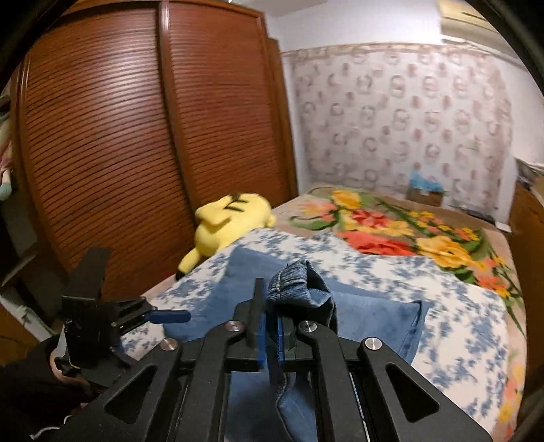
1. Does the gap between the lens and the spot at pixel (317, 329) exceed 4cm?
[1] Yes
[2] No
[1] Yes
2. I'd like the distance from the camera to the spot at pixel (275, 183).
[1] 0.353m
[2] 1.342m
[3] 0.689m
[2] 1.342m
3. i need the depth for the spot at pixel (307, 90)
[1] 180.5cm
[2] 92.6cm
[1] 180.5cm
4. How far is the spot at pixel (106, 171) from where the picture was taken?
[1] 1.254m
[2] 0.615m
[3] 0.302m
[2] 0.615m
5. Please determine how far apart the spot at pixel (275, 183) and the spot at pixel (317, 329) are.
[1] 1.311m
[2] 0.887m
[1] 1.311m
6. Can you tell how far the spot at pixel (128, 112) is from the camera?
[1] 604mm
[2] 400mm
[1] 604mm
